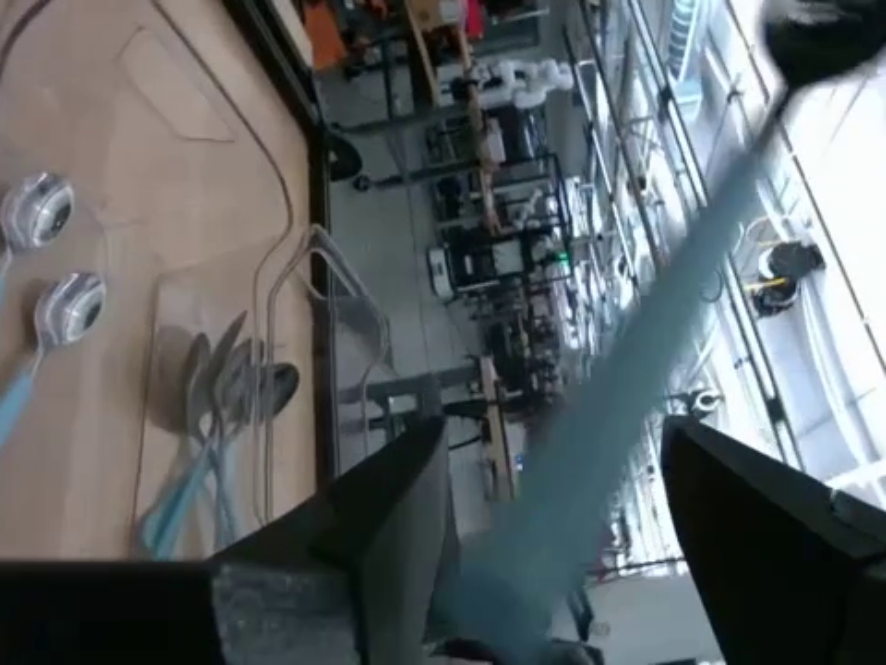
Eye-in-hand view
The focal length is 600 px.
Would the fingers be to the left of the silver spoon located at (69,307) in this picture? Return JSON. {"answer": false}
Does a 100mm forward stroke of the gripper carry the fingertips past the silver spoon located at (69,307)? Return JSON. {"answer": false}
